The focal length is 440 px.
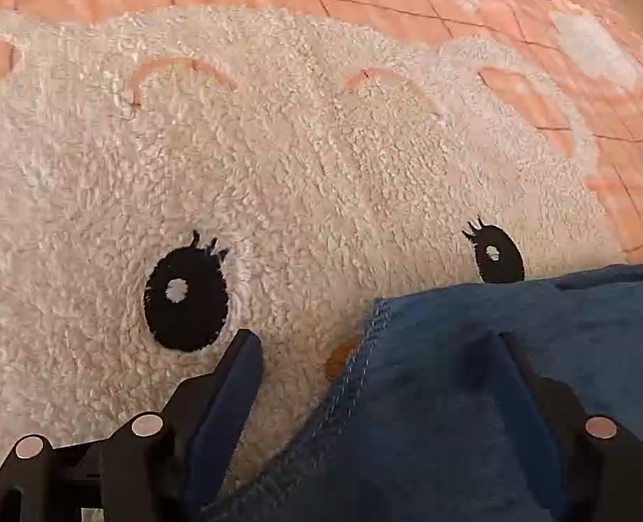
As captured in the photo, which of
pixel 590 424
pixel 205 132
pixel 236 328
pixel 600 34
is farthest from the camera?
pixel 600 34

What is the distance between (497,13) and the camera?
0.793ft

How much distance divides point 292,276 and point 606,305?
0.405 ft

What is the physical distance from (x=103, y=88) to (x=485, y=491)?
0.594 ft

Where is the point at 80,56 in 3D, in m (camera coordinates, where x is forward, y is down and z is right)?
(0.134, -0.075, -0.095)

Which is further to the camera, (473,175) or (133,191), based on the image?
(473,175)

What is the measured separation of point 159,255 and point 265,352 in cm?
4.1

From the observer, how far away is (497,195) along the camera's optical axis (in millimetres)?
175

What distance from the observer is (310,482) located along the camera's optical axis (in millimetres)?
97

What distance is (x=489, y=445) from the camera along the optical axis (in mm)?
111

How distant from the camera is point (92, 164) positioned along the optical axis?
0.404ft

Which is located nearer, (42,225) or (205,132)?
(42,225)

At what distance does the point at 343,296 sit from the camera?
135 mm

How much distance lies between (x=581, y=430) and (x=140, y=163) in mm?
139

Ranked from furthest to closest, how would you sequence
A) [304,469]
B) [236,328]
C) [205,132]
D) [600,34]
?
[600,34], [205,132], [236,328], [304,469]

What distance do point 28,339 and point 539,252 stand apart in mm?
190

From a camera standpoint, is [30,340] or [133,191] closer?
[30,340]

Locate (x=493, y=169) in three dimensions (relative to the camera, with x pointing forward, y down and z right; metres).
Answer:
(0.180, -0.040, 0.076)

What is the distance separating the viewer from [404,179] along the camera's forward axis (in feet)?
0.53

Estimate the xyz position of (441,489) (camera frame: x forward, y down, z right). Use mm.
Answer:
(103, 63, 30)

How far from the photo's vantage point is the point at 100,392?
100 millimetres

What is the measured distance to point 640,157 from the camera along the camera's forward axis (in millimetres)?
239

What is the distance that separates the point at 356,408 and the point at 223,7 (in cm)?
17.0
